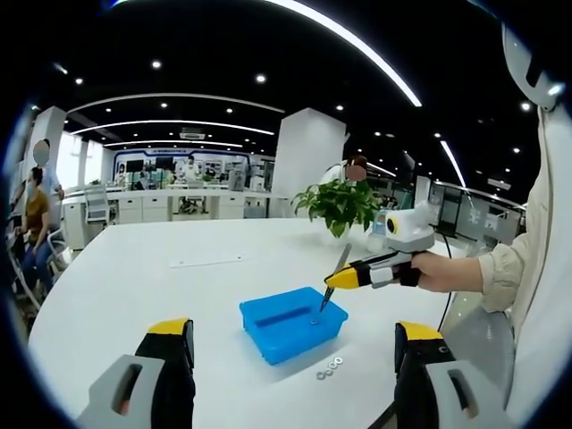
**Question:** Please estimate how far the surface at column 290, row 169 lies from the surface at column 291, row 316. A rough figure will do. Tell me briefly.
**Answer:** It comes to 3.3 metres.

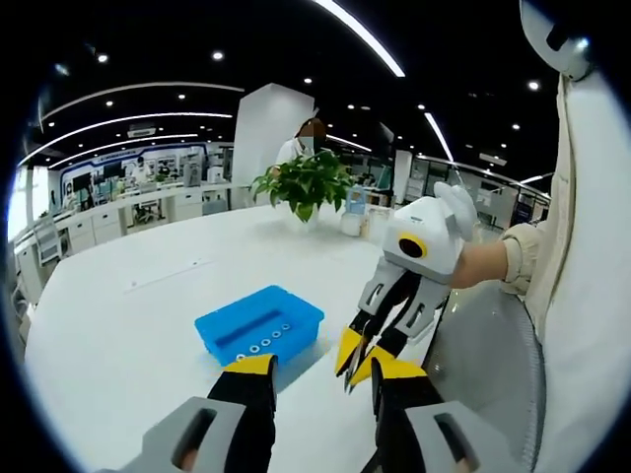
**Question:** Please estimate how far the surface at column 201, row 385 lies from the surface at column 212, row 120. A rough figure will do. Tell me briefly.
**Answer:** It comes to 6.0 metres.

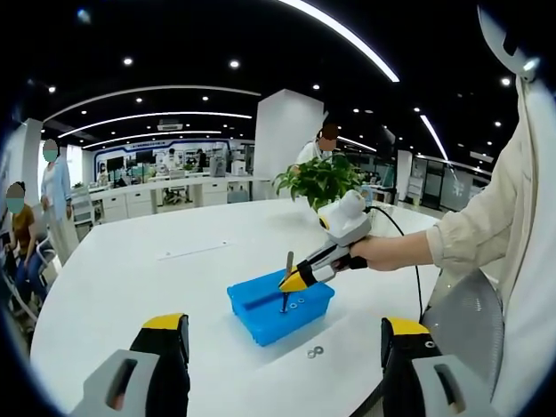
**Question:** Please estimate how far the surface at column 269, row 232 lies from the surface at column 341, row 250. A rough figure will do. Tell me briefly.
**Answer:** It comes to 0.5 metres.

